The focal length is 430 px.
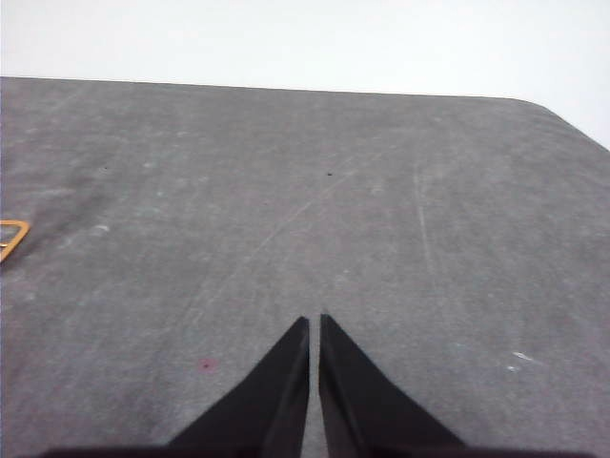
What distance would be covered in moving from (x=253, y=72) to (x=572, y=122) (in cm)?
53.4

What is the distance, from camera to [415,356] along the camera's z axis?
0.862 feet

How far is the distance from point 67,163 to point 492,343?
1.373ft

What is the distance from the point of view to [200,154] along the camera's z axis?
0.474 meters

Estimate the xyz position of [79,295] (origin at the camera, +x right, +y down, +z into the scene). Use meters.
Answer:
(-0.155, 0.045, 0.287)

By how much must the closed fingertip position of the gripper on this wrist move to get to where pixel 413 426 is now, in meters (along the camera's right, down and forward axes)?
(0.015, 0.003, -0.053)

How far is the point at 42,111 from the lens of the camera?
0.543 meters

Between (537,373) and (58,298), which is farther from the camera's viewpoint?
(58,298)

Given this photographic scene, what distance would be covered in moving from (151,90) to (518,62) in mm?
559

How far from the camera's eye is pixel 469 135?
0.576 m

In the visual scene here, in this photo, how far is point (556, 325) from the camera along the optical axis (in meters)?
0.292

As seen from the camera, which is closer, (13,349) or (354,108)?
(13,349)

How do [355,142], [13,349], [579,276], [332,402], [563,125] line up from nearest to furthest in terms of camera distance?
1. [332,402]
2. [13,349]
3. [579,276]
4. [355,142]
5. [563,125]

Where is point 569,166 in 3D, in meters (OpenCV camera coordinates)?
(0.303, -0.072, 0.510)

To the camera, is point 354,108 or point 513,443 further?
point 354,108

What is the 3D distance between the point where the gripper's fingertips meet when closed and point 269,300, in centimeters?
17.5

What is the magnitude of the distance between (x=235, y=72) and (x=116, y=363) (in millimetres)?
526

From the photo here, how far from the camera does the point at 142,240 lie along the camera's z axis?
1.116 ft

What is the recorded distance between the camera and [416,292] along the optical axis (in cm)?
31.0

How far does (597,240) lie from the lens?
38.2 cm

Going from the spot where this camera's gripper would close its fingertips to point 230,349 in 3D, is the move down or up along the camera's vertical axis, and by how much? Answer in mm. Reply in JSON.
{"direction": "down", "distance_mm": 44}

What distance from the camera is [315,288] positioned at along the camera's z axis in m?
0.307

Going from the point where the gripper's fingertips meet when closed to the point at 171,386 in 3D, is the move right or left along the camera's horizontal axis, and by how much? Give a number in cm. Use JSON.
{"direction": "left", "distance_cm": 7.8}

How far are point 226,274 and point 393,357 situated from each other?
132mm

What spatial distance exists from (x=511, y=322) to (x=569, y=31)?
1.815ft

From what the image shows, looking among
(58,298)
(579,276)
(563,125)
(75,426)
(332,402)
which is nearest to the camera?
(332,402)

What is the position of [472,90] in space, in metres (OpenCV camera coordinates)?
(0.256, -0.221, 0.692)
